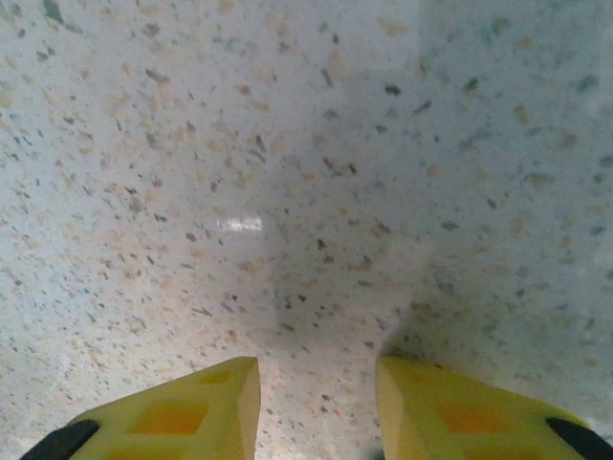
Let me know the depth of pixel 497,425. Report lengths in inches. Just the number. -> 2.6
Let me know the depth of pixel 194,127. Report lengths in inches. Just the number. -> 2.9
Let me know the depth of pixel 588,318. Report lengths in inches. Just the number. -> 2.7
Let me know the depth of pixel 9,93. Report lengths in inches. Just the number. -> 3.3
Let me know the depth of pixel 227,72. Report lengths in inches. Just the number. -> 2.6
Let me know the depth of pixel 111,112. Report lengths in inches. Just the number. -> 3.1
